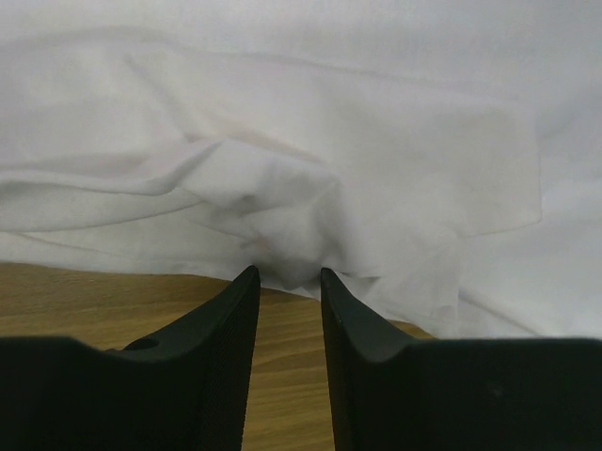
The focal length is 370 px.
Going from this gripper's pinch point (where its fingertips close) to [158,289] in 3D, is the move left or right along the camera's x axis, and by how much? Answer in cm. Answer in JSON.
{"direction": "left", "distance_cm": 5.4}

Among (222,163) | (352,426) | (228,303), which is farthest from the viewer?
(222,163)

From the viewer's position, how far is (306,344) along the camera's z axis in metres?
0.180

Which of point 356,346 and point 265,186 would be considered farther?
point 265,186

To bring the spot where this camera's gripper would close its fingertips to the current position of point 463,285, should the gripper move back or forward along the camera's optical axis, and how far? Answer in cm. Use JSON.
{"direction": "forward", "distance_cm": 3.2}

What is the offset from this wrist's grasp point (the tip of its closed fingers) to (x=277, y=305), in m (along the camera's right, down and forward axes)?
(-0.005, 0.016, 0.019)

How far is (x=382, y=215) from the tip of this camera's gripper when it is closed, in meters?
0.047

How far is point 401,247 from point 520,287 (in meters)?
0.083

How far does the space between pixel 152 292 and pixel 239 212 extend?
0.173ft

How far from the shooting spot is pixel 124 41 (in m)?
0.115

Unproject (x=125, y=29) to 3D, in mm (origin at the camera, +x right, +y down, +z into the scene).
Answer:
(-56, -63, 115)

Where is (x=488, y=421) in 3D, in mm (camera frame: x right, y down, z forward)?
(15, 16, 29)

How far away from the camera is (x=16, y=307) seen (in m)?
0.143

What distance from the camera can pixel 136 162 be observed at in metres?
0.126

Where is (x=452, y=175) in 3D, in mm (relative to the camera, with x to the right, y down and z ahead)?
(63, -23, 154)

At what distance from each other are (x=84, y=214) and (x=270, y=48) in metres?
0.086

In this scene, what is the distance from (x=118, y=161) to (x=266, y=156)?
5.0cm

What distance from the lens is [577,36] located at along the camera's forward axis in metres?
0.148

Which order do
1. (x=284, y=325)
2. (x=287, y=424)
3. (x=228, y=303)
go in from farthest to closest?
(x=287, y=424) > (x=284, y=325) > (x=228, y=303)

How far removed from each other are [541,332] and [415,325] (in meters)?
0.087

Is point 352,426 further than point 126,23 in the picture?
No

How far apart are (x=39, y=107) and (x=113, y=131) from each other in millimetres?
22

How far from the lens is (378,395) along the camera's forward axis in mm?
45

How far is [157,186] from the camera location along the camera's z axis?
0.121 m

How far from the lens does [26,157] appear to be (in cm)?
11.8

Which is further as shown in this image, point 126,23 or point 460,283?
point 460,283

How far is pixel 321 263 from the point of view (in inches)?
6.02
